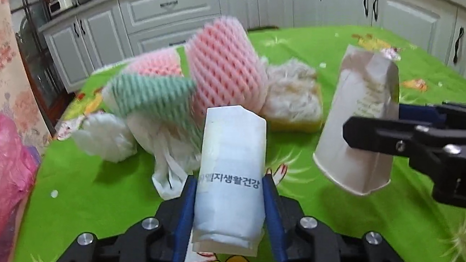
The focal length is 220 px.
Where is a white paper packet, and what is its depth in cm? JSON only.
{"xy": [231, 175], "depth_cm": 11.2}
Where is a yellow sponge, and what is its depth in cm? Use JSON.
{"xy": [298, 103], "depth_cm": 20.6}
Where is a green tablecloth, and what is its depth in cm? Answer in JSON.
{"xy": [357, 229], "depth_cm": 13.6}
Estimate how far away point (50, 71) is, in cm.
156.8
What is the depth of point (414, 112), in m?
0.118
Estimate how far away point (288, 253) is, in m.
0.067
